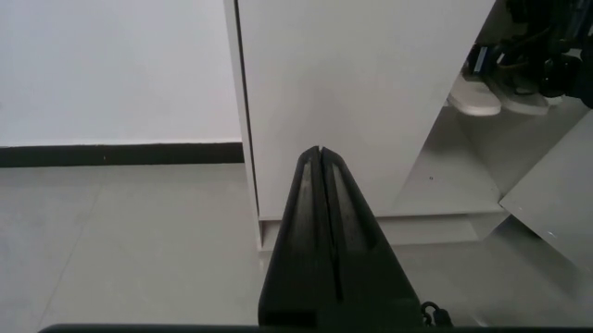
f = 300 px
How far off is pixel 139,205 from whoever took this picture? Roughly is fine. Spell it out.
twenty-one inches
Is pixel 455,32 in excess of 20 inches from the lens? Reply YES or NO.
NO
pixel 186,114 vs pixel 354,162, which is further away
pixel 186,114
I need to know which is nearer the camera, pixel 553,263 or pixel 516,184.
pixel 516,184
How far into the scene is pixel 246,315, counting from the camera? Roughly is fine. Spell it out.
seventeen inches
